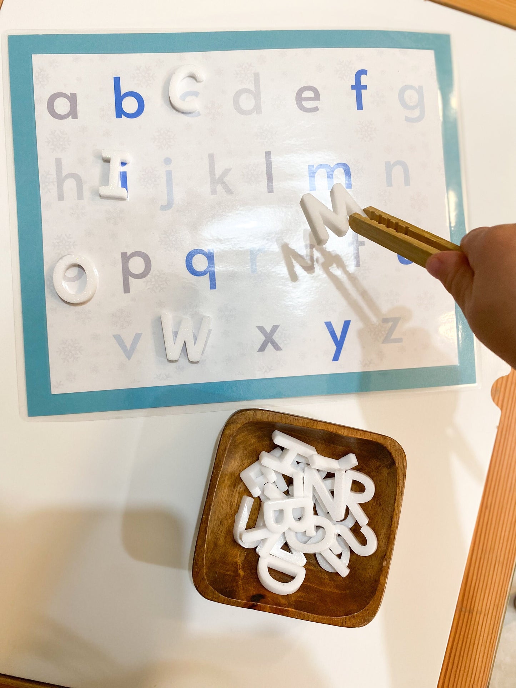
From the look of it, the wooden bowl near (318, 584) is 35.5 centimeters from the camera.
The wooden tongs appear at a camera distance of 28.7 centimeters.
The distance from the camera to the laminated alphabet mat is 37.2 centimeters.
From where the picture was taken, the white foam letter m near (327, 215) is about 33.7 centimeters away.
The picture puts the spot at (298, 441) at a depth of 35.2 centimeters.
